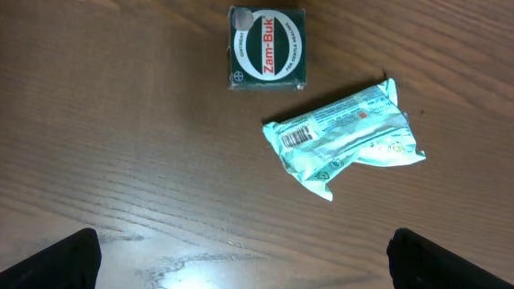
### Grasp planning: width of the green Zam-Buk box (cm)? Answer in a sentence.
I'd say 6.2 cm.

